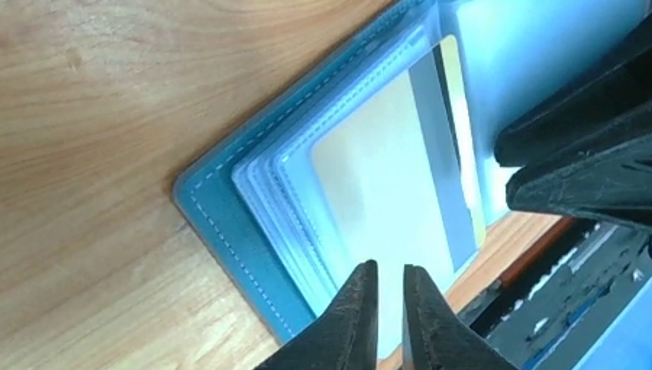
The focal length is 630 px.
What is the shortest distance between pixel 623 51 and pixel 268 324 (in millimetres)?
131

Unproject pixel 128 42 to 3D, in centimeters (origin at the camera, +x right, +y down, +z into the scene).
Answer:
(-3.7, -2.7, 12.4)

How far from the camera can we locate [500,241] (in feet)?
0.841

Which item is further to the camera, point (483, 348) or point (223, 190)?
point (223, 190)

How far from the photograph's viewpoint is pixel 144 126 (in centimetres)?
13.3

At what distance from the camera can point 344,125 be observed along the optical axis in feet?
0.498

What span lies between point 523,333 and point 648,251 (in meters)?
0.136

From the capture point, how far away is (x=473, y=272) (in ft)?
0.827

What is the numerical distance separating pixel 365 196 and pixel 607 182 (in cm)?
7.3

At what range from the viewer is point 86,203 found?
0.431ft

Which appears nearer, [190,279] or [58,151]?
[58,151]

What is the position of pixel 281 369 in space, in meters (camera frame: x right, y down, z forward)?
(-0.006, 0.025, 0.085)

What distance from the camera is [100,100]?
0.125 meters

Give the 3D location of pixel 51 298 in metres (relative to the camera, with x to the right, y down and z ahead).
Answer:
(-0.056, 0.023, 0.135)

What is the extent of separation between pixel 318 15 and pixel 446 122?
51mm

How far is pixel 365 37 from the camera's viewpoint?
15.9cm

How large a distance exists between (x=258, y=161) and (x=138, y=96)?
2.8cm

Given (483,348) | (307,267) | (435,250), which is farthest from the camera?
(435,250)

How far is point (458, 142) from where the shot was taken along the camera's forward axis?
0.184 metres

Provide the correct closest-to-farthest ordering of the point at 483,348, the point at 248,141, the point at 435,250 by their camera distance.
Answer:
the point at 483,348 → the point at 248,141 → the point at 435,250

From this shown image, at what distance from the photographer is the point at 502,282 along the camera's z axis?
0.296 metres

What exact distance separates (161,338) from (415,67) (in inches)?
3.65

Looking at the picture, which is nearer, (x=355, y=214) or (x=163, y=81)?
(x=163, y=81)
